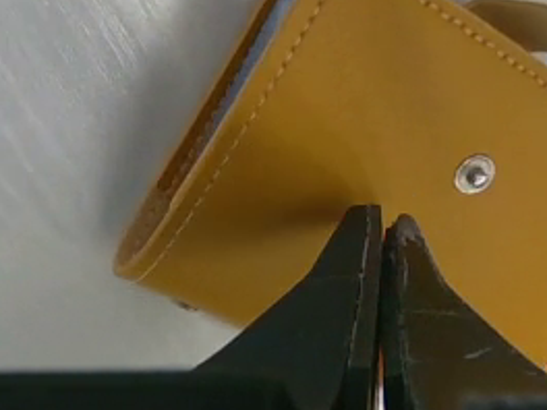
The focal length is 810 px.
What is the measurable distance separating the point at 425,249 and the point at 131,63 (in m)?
0.07

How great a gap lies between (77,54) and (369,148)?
58 mm

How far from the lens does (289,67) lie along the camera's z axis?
0.14 meters

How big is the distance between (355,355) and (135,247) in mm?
80

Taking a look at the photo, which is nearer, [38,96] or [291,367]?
[291,367]

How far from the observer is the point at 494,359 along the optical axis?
0.08m

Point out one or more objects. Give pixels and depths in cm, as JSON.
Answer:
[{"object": "card holder", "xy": [384, 121], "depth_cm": 15.2}]

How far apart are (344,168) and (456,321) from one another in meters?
0.06

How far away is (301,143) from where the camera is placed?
0.491ft

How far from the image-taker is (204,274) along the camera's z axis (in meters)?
0.15

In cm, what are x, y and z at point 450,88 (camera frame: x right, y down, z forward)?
(3.4, -2.3, 15.3)

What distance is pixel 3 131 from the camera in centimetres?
15.4

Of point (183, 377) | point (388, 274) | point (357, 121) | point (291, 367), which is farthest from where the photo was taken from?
point (357, 121)

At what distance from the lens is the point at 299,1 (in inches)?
5.60

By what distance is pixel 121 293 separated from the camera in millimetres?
168

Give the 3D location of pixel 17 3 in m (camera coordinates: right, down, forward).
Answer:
(-0.046, -0.037, 0.151)

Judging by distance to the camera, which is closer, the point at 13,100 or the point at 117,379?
the point at 117,379

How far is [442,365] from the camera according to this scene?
80 mm
